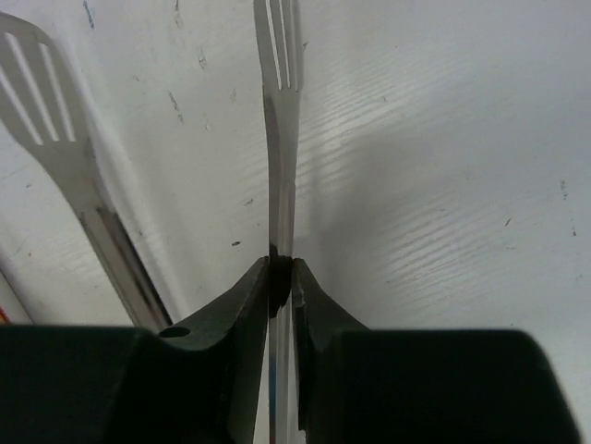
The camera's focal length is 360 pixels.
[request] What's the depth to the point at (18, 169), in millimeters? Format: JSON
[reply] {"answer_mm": 191}
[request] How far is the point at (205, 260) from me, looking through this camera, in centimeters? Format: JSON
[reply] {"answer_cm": 18.1}
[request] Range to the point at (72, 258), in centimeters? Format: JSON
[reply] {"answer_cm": 19.6}
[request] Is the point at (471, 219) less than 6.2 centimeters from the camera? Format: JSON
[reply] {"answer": false}
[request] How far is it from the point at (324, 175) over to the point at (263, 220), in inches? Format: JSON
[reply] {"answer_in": 1.4}
